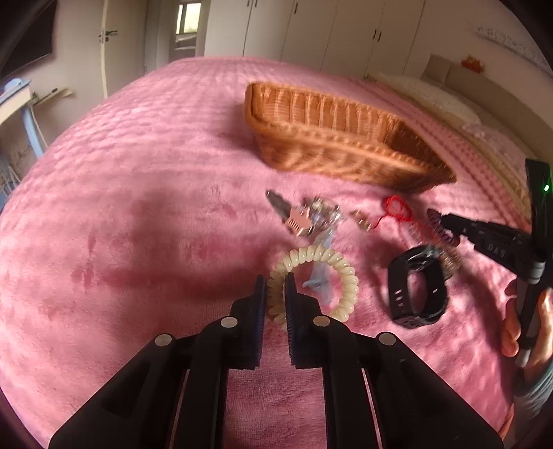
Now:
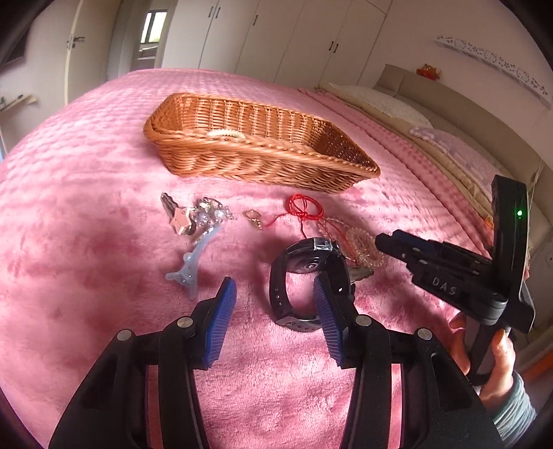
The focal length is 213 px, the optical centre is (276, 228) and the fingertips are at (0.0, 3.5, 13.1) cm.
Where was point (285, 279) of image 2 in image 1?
[406, 282]
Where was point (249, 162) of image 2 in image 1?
[347, 161]
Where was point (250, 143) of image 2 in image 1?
[353, 143]
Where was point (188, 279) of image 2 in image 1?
[322, 285]
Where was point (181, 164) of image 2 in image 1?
[285, 159]
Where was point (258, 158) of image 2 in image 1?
[356, 157]
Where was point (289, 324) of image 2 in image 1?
[406, 322]
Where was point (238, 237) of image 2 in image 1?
[352, 239]
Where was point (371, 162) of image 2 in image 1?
[447, 167]
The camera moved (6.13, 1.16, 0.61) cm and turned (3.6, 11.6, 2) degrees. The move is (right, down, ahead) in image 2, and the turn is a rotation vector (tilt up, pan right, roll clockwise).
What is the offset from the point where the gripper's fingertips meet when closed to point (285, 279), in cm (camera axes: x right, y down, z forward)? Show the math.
Match in image 1: (406, 282)
Lens distortion: too large to triangulate
Depth ≈ 13.3 cm
Right of the camera = (x − centre x) × depth ÷ focal length = (285 − 276) × 13.3 ÷ 213 = 0.6 cm
Down from the camera = (y − centre y) × depth ÷ focal length = (279 − 228) × 13.3 ÷ 213 = 3.2 cm
From the fingertips = (right, down, depth) − fingertips = (0.6, 3.2, 13.3) − (0.0, 3.5, 13.1) = (0.6, -0.3, 0.2) cm
Between the fingers? yes
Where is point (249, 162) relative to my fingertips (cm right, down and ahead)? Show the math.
Match in image 1: (347, 161)
Lens distortion: too large to triangulate
Depth ≈ 21.1 cm
Right of the camera ≈ -2.8 cm
Down from the camera ≈ -6.8 cm
From the fingertips = (right, down, depth) − fingertips = (-2.8, -6.8, 21.1) − (0.0, 3.5, 13.1) = (-2.8, -10.3, 8.0) cm
Between the fingers? no
